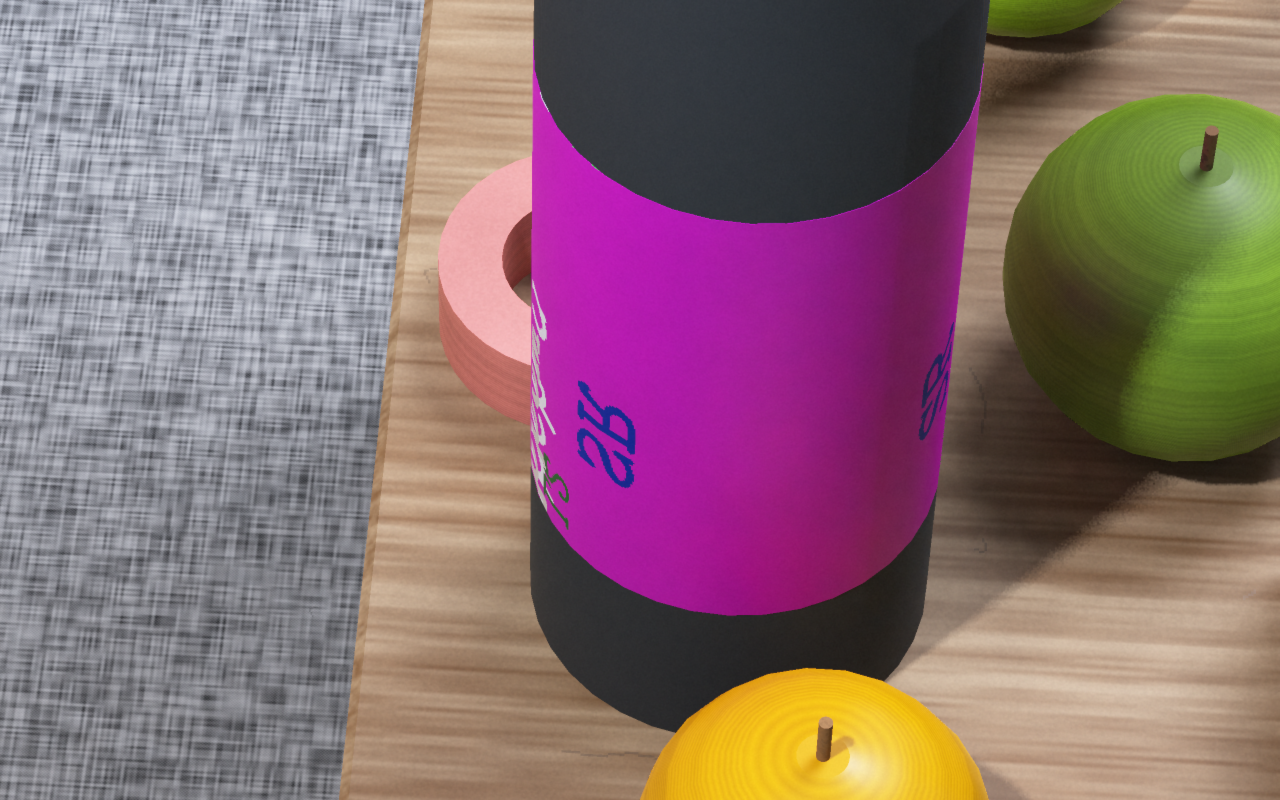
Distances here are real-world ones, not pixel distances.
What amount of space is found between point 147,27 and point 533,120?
1.09 m

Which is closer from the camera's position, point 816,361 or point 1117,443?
point 816,361

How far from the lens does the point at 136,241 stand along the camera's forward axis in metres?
1.90

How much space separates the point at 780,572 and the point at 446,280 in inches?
4.63

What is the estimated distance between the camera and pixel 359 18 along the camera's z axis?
1.97 m

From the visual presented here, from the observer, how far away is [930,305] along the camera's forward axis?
35.32 inches

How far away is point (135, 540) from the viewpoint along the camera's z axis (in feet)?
5.96

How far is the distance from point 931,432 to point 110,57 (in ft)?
3.48

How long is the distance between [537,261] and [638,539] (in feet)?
0.19

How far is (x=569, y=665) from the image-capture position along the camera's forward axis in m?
0.98

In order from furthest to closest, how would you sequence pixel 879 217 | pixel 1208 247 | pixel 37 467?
1. pixel 37 467
2. pixel 1208 247
3. pixel 879 217

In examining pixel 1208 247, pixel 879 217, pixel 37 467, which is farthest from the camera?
pixel 37 467

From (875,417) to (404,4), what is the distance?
1085 mm

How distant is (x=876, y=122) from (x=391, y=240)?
106.8cm

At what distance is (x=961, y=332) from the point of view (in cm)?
103.5

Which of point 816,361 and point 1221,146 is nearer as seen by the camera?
point 816,361

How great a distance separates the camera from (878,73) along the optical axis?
832mm

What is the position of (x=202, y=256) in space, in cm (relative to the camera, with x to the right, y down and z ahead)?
(-15.9, -5.2, 189.5)

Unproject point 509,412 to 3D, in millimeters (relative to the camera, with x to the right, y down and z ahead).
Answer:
(-26, 2, 1018)

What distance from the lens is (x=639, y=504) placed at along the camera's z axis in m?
0.92

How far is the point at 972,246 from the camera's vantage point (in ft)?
3.44

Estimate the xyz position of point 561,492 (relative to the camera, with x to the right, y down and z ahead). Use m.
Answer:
(-0.014, 0.017, 0.942)

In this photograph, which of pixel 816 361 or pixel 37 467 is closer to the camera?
pixel 816 361
